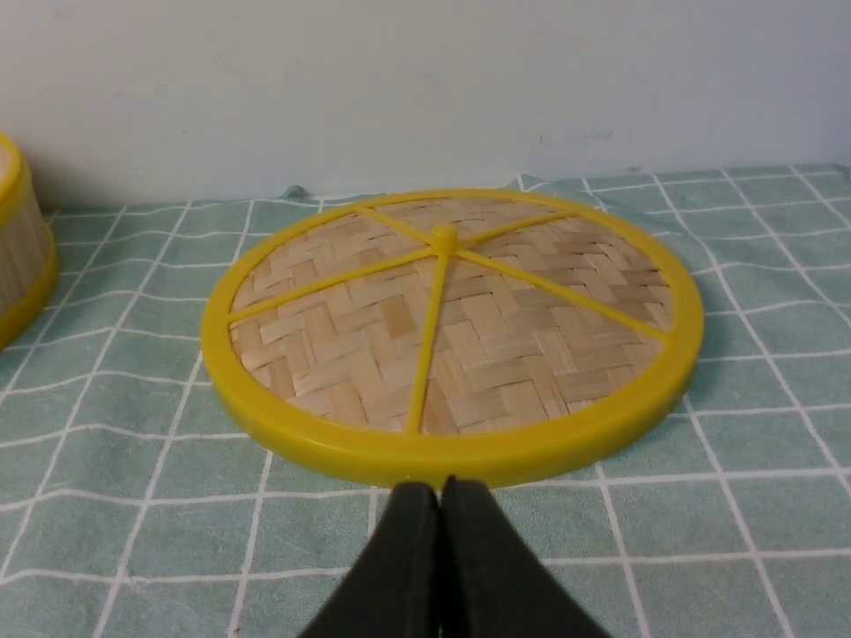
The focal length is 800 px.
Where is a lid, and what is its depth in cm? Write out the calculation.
Position in the image: (448, 354)
Opposite edges: (202, 336), (702, 340)
Size in pixels = sqrt((702 - 202)^2 + (340 - 336)^2) = 500 px
Actual size: about 23.9 cm
Depth = focal length * actual size / size in pixels = 800 * 23.9 / 500 = 38.2 cm
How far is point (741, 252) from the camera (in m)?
0.453
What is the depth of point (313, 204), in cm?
54.7
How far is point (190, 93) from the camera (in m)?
0.526
